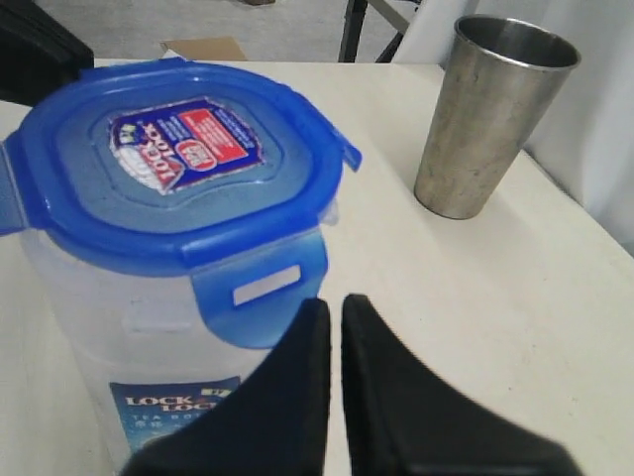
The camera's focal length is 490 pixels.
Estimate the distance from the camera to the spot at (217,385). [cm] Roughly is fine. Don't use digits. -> fifteen centimetres
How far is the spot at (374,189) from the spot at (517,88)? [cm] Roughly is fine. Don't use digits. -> fifteen centimetres
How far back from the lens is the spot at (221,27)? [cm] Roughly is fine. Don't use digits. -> two hundred seventeen centimetres
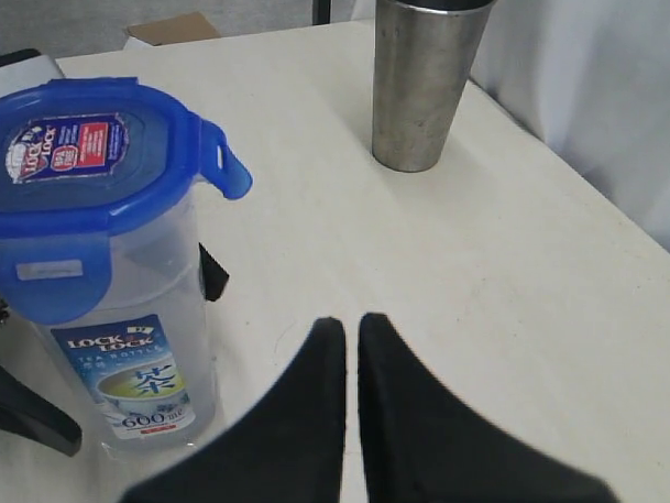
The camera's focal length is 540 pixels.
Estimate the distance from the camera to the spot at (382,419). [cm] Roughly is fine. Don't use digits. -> eight centimetres
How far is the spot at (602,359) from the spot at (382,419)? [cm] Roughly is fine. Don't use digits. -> thirty-two centimetres
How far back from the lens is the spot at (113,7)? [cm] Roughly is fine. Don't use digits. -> two hundred seven centimetres
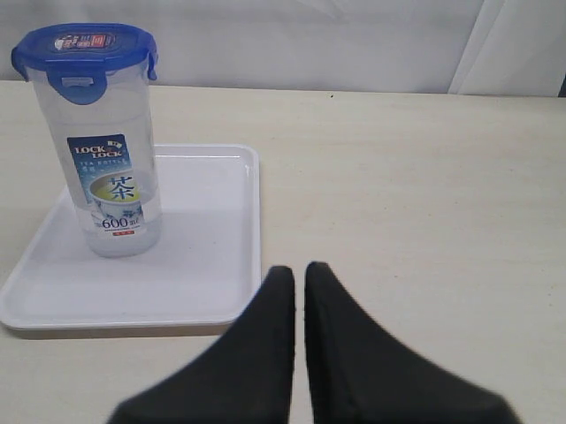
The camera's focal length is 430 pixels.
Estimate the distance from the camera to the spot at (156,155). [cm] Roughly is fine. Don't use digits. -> fifty-one centimetres
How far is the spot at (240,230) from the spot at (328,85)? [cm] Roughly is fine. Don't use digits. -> thirty-eight centimetres
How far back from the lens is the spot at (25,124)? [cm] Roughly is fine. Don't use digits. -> fifty-five centimetres
